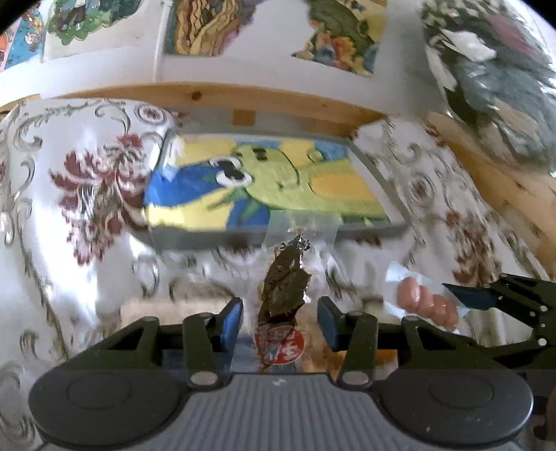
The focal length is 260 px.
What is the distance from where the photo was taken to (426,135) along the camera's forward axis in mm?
454

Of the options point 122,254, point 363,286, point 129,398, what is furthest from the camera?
point 363,286

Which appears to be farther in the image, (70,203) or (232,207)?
(232,207)

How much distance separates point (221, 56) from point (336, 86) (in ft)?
0.986

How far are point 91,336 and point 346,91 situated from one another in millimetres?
717

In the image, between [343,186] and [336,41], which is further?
[336,41]

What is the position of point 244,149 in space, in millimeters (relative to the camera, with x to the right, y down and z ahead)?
(-64, -165, 438)

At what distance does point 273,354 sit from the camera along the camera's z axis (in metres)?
0.136

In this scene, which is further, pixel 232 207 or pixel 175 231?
pixel 232 207

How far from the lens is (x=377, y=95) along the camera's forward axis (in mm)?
610

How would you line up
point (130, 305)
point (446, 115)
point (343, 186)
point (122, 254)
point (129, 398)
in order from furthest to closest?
point (446, 115), point (343, 186), point (122, 254), point (130, 305), point (129, 398)

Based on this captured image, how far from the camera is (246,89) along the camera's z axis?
18.06 inches

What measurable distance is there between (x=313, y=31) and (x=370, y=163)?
36.7cm

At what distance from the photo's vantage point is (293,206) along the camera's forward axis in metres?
0.362

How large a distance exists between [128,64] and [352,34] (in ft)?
1.764

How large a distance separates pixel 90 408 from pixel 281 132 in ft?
1.619

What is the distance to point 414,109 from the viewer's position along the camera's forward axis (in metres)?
0.662

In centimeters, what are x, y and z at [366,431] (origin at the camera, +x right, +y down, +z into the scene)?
(1.7, 3.7, 3.8)

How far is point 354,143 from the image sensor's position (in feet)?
1.585

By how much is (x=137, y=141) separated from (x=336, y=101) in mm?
444

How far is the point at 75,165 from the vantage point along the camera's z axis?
0.786ft

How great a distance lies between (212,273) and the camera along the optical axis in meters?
0.250

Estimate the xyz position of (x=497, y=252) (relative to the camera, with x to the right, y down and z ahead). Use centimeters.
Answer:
(36.4, 1.8, 32.0)
